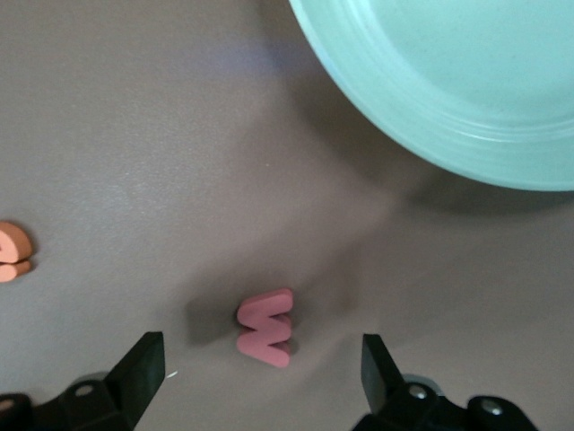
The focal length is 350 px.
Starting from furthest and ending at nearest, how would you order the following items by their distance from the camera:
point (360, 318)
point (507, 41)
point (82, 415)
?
point (360, 318)
point (507, 41)
point (82, 415)

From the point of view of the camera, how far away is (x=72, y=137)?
0.477ft

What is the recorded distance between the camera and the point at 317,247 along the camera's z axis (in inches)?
6.02

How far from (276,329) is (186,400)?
0.203ft

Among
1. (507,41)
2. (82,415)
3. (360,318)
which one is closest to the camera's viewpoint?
(82,415)

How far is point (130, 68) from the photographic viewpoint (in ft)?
0.457

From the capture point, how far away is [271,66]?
138 millimetres

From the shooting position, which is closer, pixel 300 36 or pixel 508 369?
pixel 300 36

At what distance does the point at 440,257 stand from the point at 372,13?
0.102m

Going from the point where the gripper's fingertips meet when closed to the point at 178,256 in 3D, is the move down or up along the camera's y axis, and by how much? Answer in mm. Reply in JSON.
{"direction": "up", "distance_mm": 42}

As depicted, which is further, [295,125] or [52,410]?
[295,125]

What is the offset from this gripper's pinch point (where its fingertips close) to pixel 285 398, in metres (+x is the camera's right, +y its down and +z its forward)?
(0.009, 0.029, 0.005)

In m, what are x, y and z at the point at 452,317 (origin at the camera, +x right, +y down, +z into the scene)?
(0.075, 0.046, 0.158)

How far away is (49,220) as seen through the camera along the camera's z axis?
153 millimetres

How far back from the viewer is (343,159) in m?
0.144

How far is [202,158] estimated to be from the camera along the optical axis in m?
0.146

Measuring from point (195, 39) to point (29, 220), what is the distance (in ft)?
0.354

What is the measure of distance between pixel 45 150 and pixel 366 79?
0.135m

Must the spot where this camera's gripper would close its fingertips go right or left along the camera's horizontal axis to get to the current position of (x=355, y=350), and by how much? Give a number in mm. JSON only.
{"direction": "right", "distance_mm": 42}

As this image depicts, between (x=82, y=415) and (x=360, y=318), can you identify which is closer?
(x=82, y=415)

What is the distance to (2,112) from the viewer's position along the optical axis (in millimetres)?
144

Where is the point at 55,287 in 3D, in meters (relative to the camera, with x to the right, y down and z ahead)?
(-0.109, 0.033, 0.160)

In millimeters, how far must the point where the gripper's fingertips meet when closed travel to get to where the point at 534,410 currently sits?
134

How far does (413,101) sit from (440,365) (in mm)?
121

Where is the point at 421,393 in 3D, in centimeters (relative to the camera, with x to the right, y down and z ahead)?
(4.0, 5.3, 10.3)

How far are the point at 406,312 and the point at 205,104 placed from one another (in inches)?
4.98

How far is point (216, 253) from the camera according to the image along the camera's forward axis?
155mm
